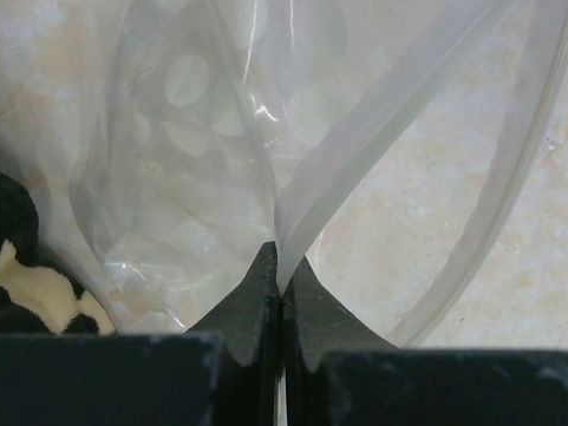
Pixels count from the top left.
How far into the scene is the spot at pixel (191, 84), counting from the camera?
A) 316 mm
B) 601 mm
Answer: A) 316 mm
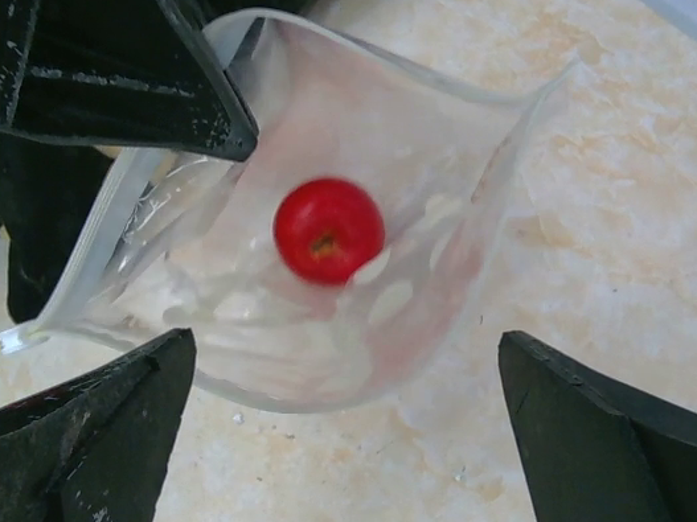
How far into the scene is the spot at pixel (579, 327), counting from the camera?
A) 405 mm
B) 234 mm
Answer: A) 405 mm
